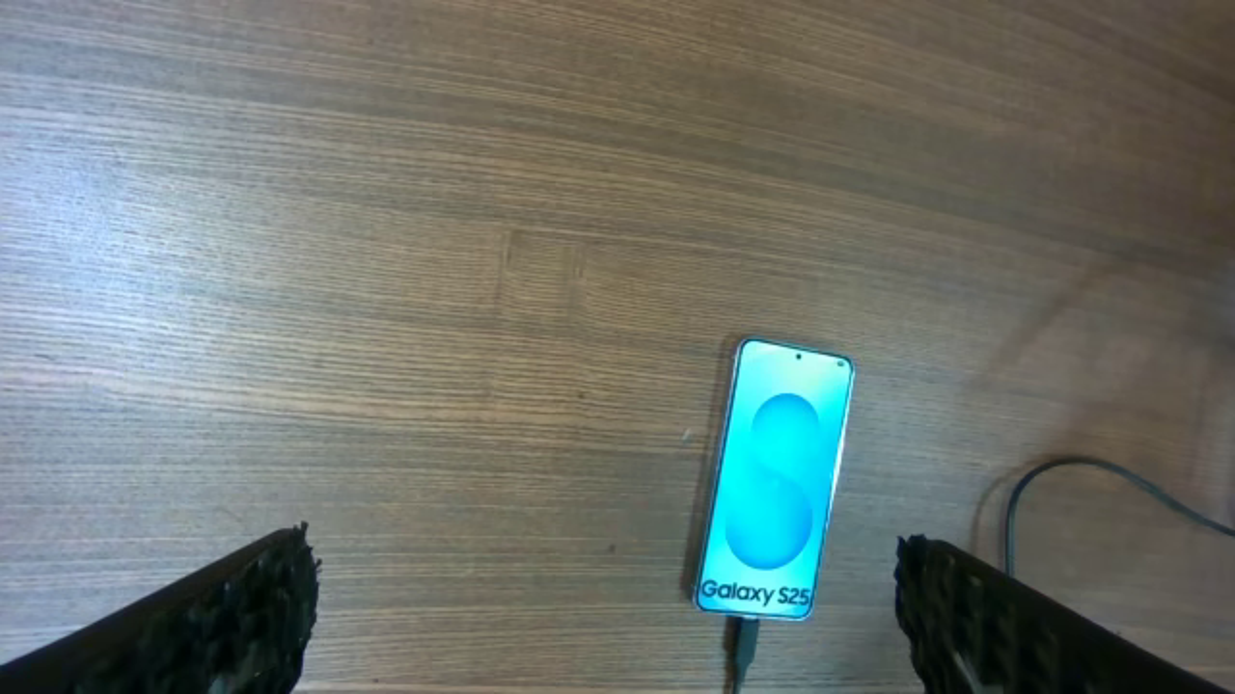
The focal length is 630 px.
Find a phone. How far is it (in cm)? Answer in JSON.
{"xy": [782, 436], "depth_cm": 33.4}
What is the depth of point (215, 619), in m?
0.073
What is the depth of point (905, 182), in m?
0.363
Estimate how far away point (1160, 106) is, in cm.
41.5
